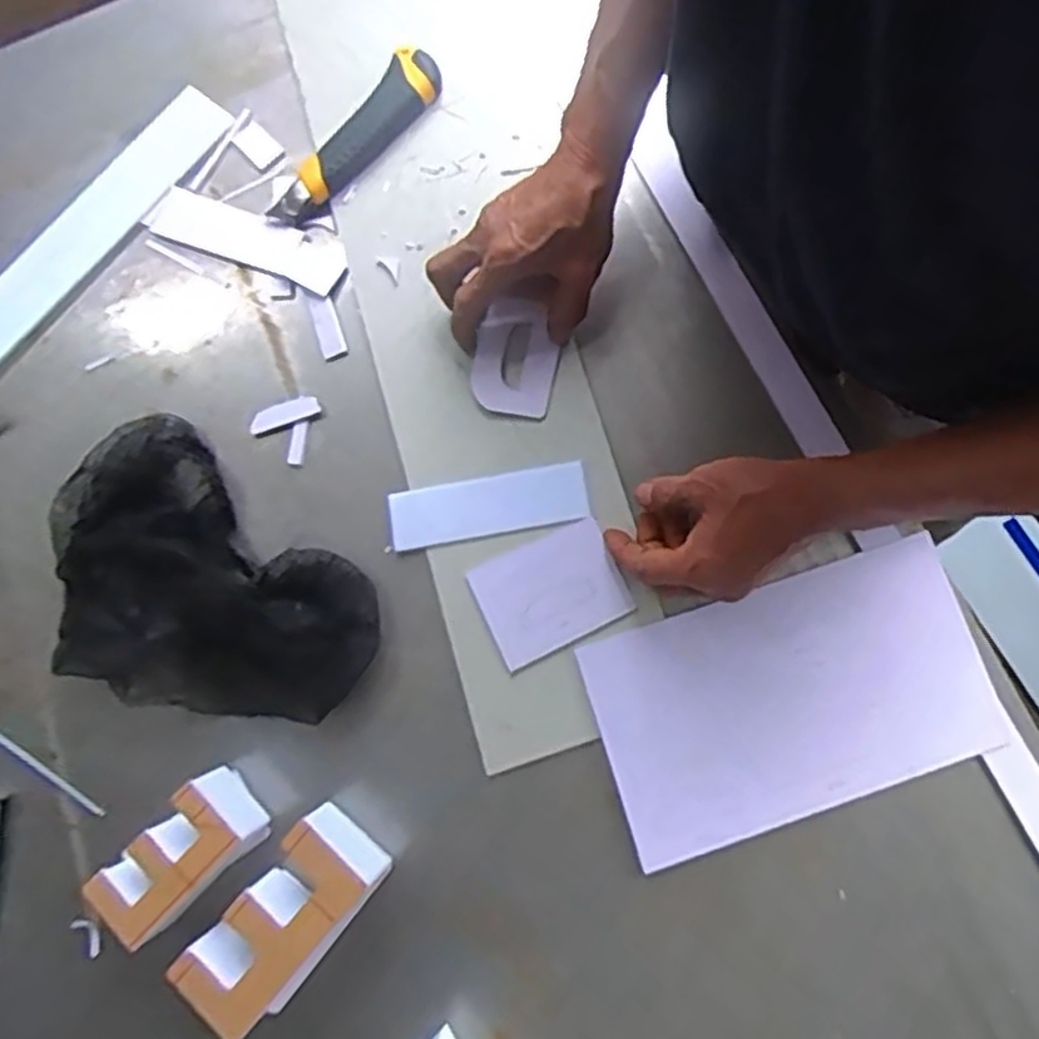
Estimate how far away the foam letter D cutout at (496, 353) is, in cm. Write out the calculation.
Edges: (515, 299), (515, 418)
Real size across the line of sight: about 8.2 cm
Size in the image = 418 - 299 = 119 px
Focal length: about 830 px
Depth = focal length * real size / size in the image = 830 * 8.2 / 119 = 57.2 cm
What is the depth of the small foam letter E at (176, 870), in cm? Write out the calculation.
Edges: (101, 923), (248, 788)
Real size across the line of sight: about 12.1 cm
Size in the image = sqrt((248 - 101)^2 + (923 - 788)^2) = 200 px
Depth = focal length * real size / size in the image = 830 * 12.1 / 200 = 50.2 cm
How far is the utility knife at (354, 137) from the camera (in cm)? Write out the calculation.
Edges: (431, 56), (291, 226)
Real size across the line of sight: about 16.2 cm
Size in the image = sqrt((431 - 291)^2 + (226 - 56)^2) = 220 px
Depth = focal length * real size / size in the image = 830 * 16.2 / 220 = 61.1 cm
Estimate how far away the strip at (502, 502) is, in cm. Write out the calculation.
Edges: (389, 524), (586, 488)
Real size across the line of sight: about 13.6 cm
Size in the image = sqrt((586 - 389)^2 + (524 - 488)^2) = 200 px
Depth = focal length * real size / size in the image = 830 * 13.6 / 200 = 56.4 cm
